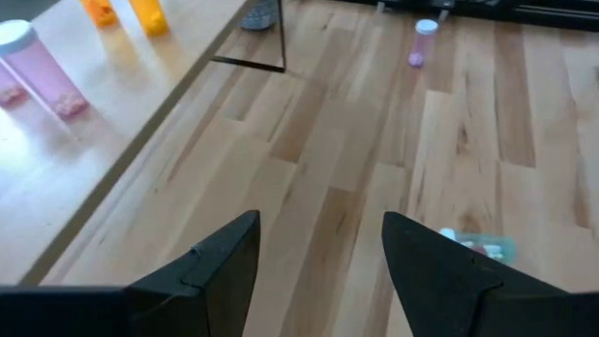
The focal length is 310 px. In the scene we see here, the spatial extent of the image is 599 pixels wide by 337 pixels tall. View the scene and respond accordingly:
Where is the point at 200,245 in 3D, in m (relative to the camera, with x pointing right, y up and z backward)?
(-0.024, -0.019, -0.076)

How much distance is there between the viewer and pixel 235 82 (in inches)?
18.22

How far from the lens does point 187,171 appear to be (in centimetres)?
37.5

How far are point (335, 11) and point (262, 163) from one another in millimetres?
348

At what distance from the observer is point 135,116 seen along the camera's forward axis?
0.223m

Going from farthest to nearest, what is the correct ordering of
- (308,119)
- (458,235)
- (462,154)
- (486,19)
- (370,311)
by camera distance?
(486,19)
(308,119)
(462,154)
(458,235)
(370,311)

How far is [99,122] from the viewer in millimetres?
222

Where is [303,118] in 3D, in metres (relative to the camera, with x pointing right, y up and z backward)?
(0.005, 0.065, -0.415)

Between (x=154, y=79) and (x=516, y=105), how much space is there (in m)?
0.433

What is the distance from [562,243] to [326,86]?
32.4 centimetres

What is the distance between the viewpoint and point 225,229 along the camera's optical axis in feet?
0.286

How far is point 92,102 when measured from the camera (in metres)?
0.235

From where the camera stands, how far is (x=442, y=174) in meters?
0.354

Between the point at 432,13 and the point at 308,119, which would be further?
the point at 432,13

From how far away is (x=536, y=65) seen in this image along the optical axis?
454 mm

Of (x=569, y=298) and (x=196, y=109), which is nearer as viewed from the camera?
(x=569, y=298)

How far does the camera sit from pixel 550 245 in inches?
11.91

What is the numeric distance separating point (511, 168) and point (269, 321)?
0.311m

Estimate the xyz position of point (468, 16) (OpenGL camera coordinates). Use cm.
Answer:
(28.7, 25.7, -53.0)

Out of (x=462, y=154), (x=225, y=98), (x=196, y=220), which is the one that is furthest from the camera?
(x=225, y=98)

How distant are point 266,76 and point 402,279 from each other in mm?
419

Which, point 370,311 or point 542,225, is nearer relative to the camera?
point 370,311

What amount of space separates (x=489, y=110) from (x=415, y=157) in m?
0.131
